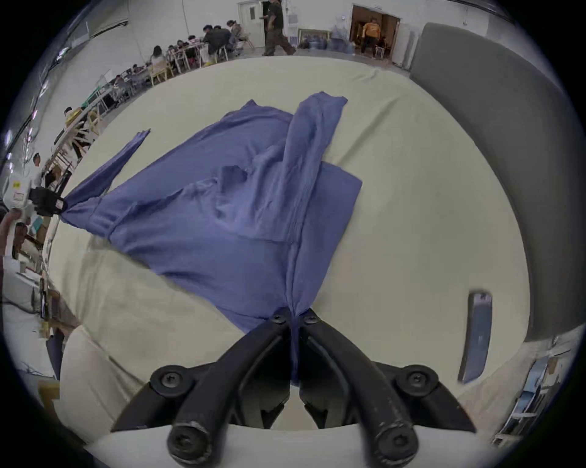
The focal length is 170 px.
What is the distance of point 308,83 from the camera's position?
40.9 cm

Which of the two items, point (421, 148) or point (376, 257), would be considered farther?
point (421, 148)

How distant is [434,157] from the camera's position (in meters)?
0.270

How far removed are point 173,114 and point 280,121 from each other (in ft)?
1.455

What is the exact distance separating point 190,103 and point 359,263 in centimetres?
65.3

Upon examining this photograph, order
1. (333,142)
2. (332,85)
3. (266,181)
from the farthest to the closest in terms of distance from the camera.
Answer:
(332,85) → (333,142) → (266,181)

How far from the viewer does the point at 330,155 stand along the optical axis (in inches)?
9.86

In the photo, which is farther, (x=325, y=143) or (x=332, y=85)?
(x=332, y=85)

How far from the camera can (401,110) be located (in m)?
0.356

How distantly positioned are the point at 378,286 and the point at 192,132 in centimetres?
45.8

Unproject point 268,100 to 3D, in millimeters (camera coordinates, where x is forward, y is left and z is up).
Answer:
(350, 61, 338)

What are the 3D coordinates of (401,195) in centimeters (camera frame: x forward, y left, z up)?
(22.7, -16.6, 5.9)

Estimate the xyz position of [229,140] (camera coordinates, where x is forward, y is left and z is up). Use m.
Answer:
(0.208, 0.088, 0.130)

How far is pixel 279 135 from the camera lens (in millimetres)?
205

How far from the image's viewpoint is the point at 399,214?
21.5 cm

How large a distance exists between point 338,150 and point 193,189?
226 mm

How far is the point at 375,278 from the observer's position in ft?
0.607

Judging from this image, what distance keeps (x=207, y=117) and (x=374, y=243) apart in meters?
0.450

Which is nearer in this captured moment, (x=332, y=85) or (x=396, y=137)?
(x=396, y=137)

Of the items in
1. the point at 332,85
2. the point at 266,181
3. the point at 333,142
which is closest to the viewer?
the point at 266,181

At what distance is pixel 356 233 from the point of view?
0.206 metres

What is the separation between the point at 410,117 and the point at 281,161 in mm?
448

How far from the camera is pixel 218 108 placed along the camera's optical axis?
0.346 meters
